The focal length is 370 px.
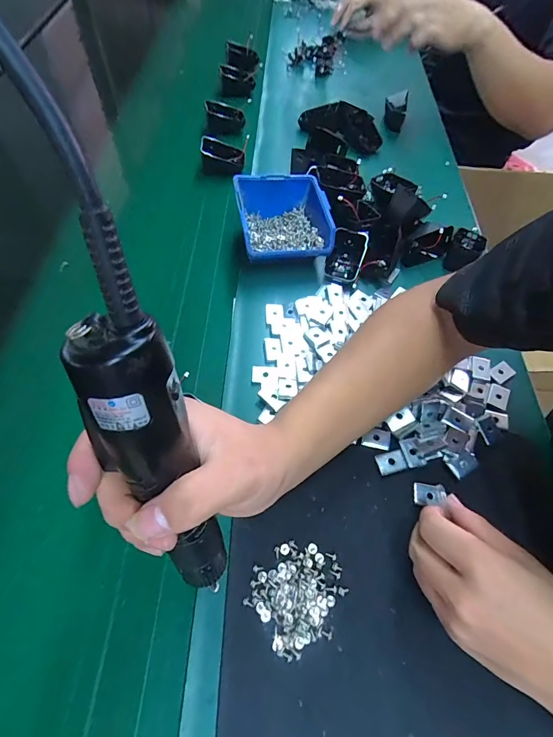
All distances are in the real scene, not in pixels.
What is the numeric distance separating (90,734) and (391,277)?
1.712 ft

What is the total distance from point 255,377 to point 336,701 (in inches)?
10.78

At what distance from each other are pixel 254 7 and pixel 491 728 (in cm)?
157.7

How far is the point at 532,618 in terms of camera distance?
0.710 ft

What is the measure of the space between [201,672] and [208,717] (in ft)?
0.08

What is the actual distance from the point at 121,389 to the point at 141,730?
0.30 metres

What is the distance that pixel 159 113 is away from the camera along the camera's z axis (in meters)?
1.39

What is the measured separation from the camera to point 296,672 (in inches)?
10.82

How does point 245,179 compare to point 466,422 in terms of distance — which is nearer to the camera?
point 466,422

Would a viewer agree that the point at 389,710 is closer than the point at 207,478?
No

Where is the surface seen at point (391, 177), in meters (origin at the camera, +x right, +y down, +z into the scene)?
(0.174, -0.290, 0.566)

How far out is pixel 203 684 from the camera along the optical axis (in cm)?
27.4

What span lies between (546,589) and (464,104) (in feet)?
3.21

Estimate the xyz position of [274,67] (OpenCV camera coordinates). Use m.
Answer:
(-0.003, -0.650, 0.805)

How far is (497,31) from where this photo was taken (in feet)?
1.93

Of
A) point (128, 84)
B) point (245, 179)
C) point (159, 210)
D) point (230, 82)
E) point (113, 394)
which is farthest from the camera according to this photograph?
point (159, 210)

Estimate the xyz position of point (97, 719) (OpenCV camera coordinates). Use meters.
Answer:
(-0.128, 0.252, 0.267)

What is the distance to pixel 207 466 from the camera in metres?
0.18

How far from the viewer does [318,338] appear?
41.8 centimetres

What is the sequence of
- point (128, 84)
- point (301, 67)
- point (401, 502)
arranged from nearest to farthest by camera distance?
1. point (401, 502)
2. point (301, 67)
3. point (128, 84)

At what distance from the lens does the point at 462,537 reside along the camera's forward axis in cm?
24.7

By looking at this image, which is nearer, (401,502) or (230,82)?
(401,502)

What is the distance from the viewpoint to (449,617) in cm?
23.9
